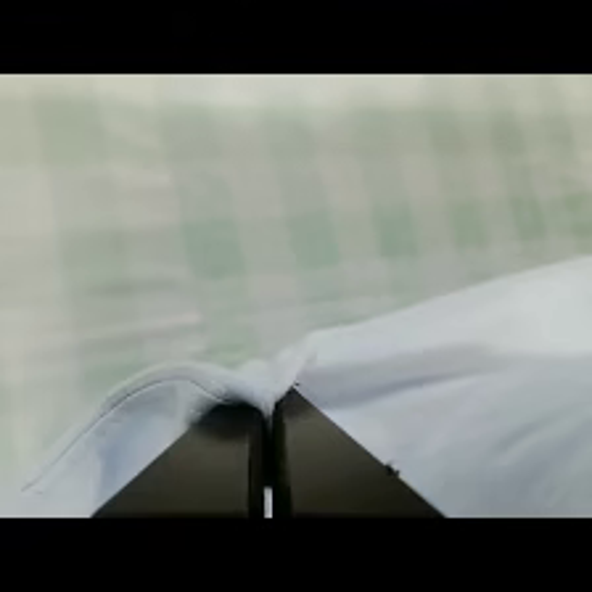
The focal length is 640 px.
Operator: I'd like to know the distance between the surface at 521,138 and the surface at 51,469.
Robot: about 492 mm
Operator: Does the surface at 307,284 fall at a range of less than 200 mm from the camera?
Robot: no
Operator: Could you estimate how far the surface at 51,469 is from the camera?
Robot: about 341 mm
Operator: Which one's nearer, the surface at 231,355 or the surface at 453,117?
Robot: the surface at 231,355
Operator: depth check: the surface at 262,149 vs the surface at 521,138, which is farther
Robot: the surface at 521,138
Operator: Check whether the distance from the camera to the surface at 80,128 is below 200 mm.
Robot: no
